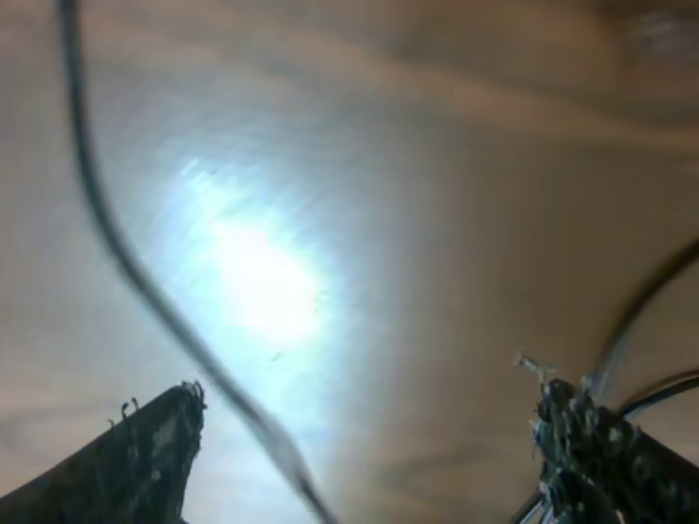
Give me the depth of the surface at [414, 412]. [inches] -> 10.2
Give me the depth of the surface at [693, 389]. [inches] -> 9.6
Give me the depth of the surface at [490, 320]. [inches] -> 8.9
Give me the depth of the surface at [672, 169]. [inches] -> 7.3
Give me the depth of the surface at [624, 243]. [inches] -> 8.0
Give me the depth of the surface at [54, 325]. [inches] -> 9.3
